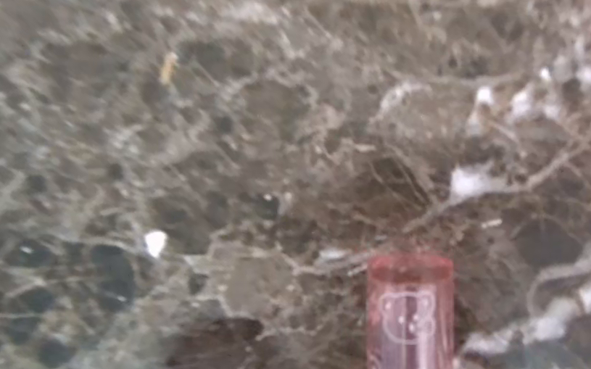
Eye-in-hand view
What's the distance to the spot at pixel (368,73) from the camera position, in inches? 4.0 inches
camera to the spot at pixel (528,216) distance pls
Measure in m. 0.096 meters
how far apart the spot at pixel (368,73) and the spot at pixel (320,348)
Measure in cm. 5.5 centimeters
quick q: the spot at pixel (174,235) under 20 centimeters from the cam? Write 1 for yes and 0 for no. 1
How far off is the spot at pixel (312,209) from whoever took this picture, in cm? 10.5 centimeters
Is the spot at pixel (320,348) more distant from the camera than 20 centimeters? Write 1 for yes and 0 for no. 0
